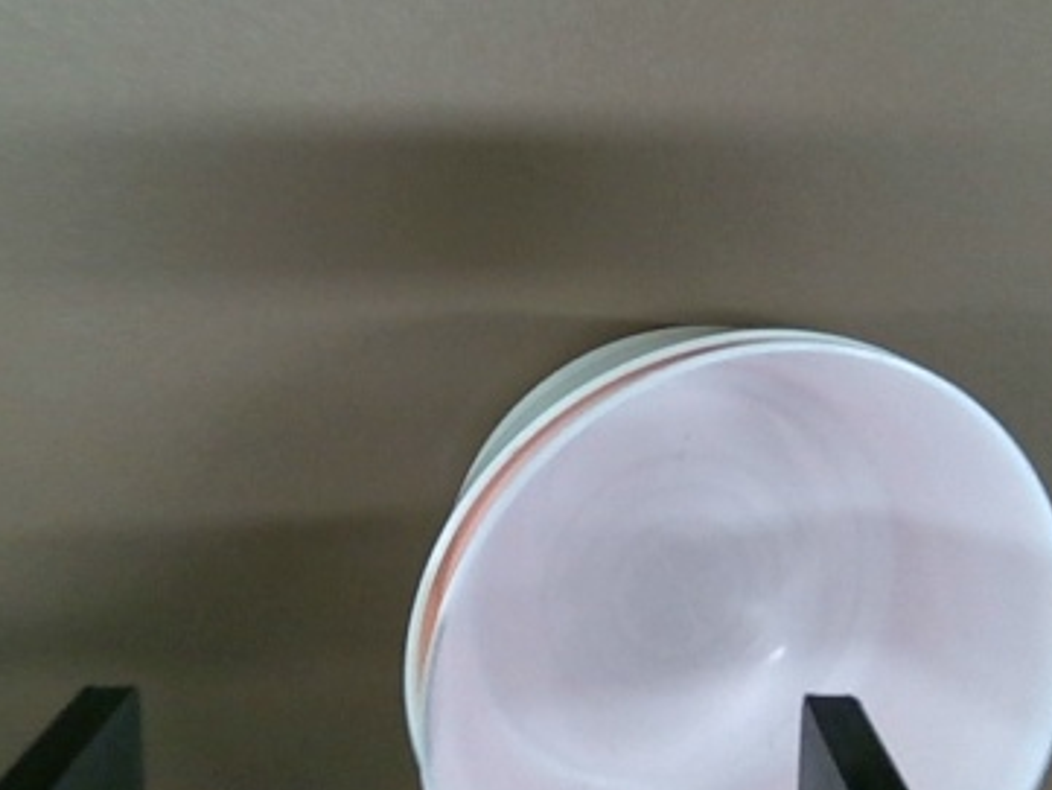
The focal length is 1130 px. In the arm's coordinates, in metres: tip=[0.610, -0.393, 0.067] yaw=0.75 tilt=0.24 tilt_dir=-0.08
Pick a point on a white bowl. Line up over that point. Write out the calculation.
White bowl: at (721, 526)
Where the gripper would land: (447, 562)
Error right in the picture: about 0.060 m
Error up in the picture: about -0.010 m (as if seen from straight overhead; perspective puts the point's pixel above the landing spot)
Picture right, in the arm's axes = (cos(yaw), sin(yaw)) = (cos(0.75), sin(0.75)) = (0.732, 0.682)
Picture up, in the arm's axes = (-sin(yaw), cos(yaw)) = (-0.682, 0.732)
Move = error right * picture right + error up * picture up = 0.060 * (0.732, 0.682) + (-0.010) * (-0.682, 0.732) = (0.051, 0.034) m
Goal = tip + move = (0.610, -0.393) + (0.051, 0.034) = (0.661, -0.359) m
Length of the move = sqrt(0.051^2 + 0.034^2) = 0.061 m
Lined up already (within 0.02 m)? 0.061 >= 0.02, so no
